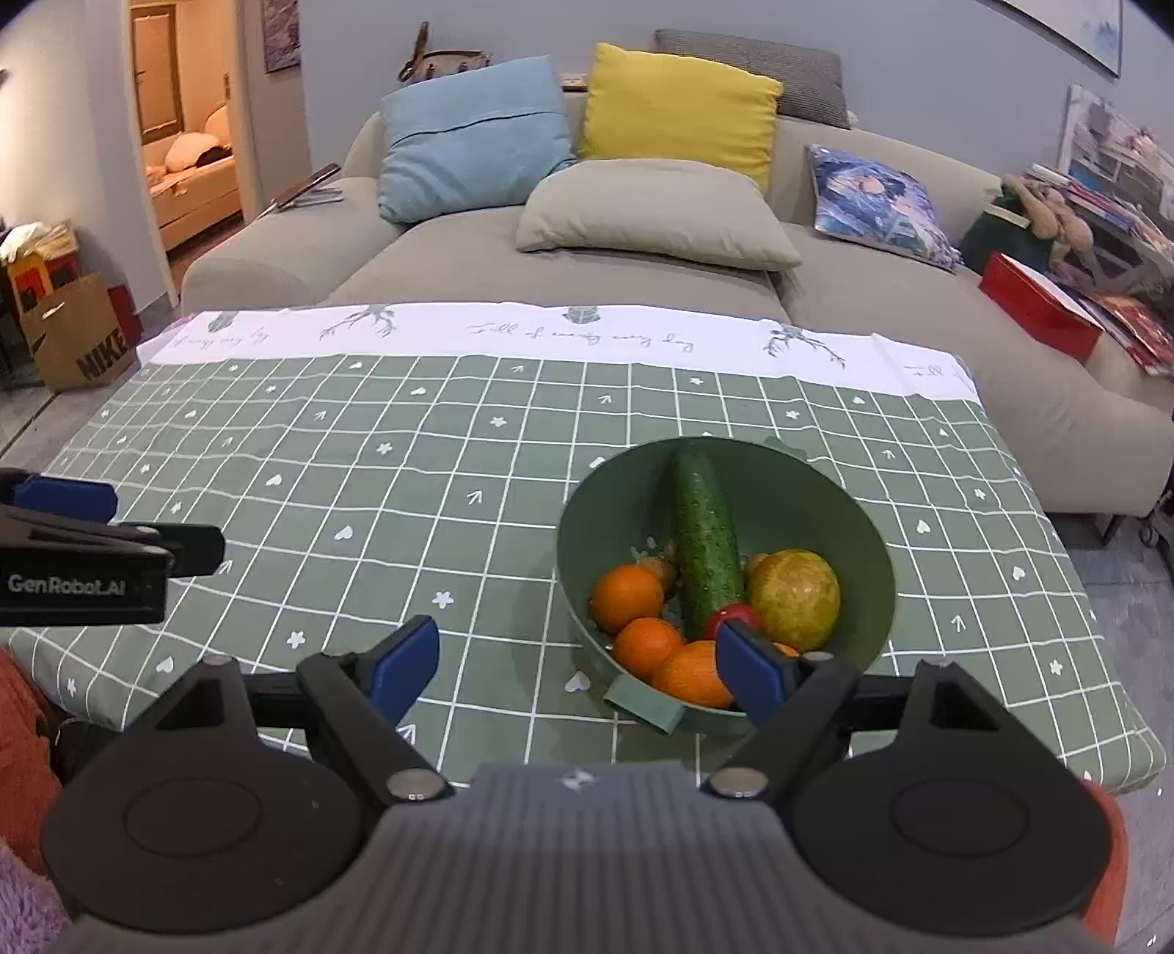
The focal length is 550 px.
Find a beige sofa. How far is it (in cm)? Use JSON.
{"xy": [514, 272], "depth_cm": 77.3}
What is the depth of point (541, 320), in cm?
66.4
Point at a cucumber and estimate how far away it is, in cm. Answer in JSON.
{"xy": [705, 544], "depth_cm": 31.9}
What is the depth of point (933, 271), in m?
0.905
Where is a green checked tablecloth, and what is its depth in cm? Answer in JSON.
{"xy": [367, 478], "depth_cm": 44.4}
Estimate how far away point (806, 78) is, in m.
1.010
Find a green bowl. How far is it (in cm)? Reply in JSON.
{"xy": [844, 514], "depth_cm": 32.2}
